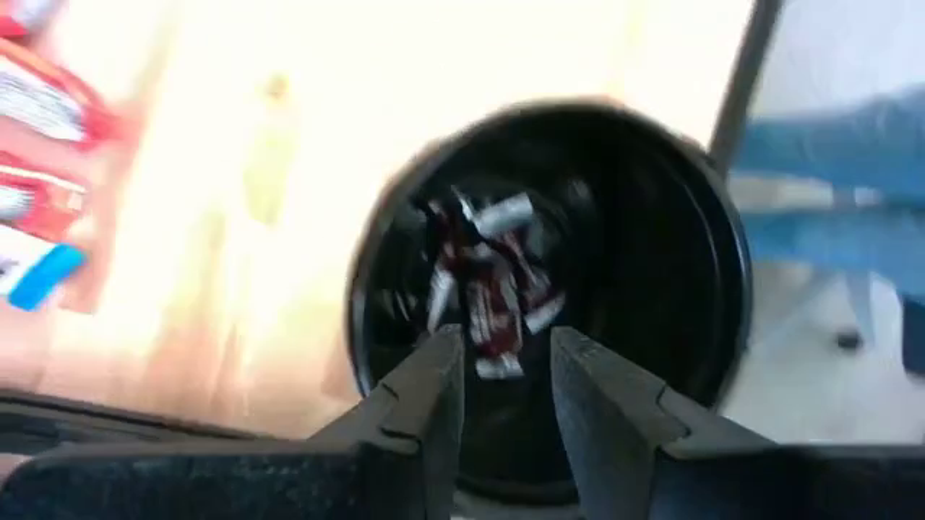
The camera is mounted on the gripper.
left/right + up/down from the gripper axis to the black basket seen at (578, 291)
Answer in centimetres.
Aligning the claw with the black basket seen at (578, 291) in gripper coordinates takes 5.0 cm to the right and 4.4 cm down.
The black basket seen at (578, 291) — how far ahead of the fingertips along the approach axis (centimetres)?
Projected onto the approach axis, the distance from the fingertips to the black basket seen at (578, 291) comes to 13.5 cm.
